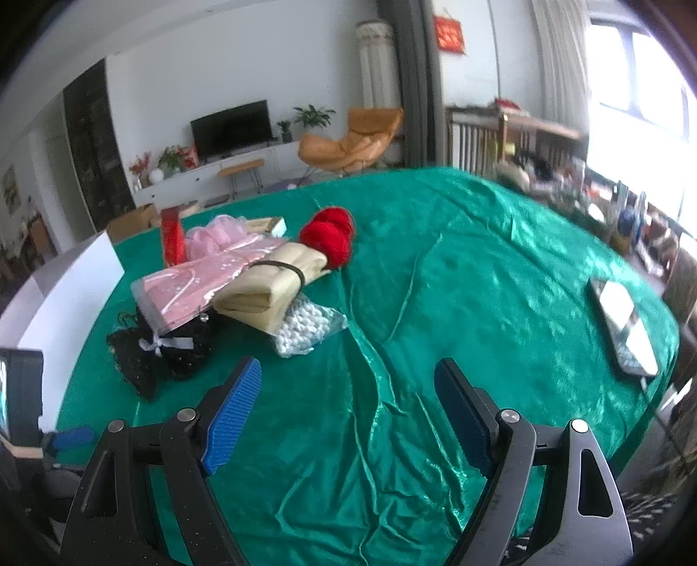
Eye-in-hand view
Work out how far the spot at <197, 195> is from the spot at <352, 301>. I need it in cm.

286.8cm

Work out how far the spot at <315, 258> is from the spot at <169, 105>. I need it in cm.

316.9cm

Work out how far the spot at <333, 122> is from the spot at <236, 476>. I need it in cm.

297.9cm

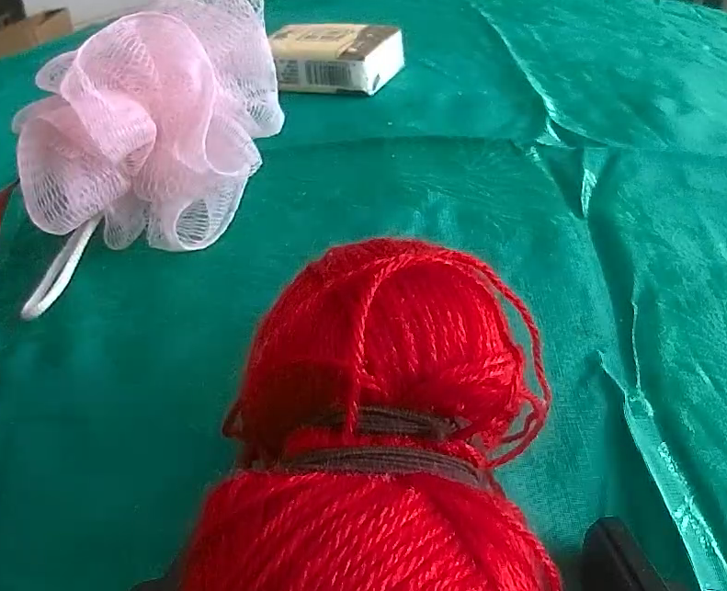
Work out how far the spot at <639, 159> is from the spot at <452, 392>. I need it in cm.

18.3cm

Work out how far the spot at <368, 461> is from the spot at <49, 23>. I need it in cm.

296.2cm

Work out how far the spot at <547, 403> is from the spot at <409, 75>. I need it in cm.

21.9cm

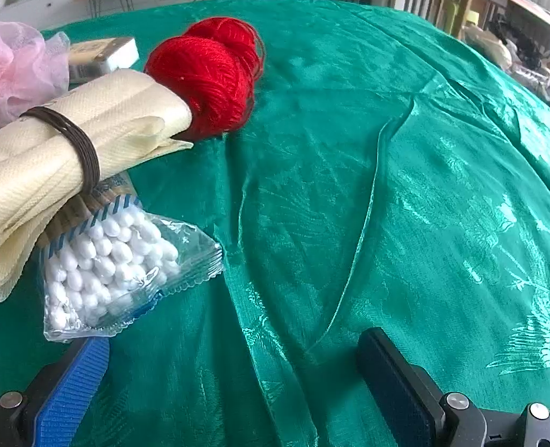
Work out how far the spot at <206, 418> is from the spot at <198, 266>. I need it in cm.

5.0cm

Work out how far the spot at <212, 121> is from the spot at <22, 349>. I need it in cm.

13.3cm

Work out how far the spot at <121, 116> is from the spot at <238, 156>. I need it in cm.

7.2cm

